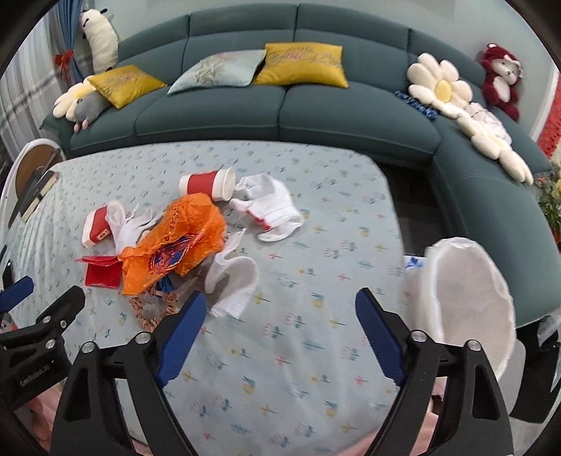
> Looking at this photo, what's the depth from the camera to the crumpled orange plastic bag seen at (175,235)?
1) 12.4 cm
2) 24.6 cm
2
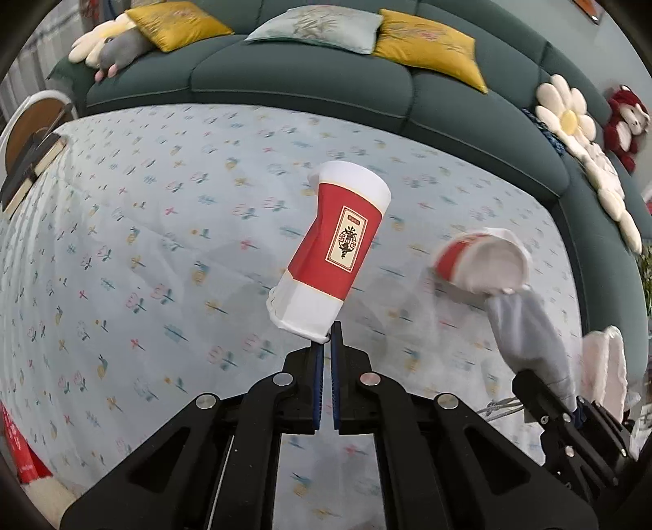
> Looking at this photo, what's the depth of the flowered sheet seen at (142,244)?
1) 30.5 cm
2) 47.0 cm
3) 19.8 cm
3
